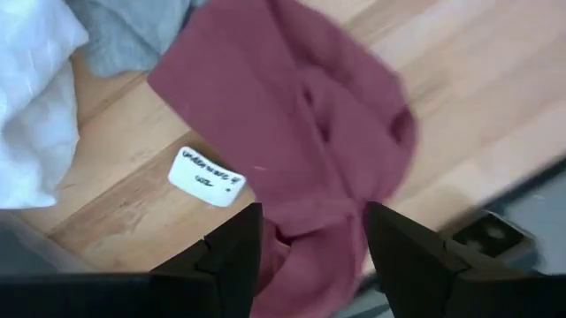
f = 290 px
The white tag at [205, 177] lies roughly 11.5 cm from the fingertips.
